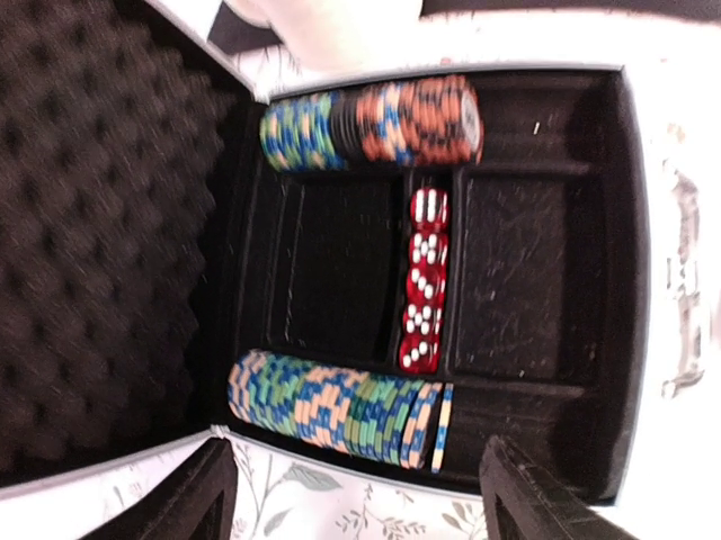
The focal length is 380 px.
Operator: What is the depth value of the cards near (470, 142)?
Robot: not in this picture
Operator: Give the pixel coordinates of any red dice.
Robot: (427, 282)
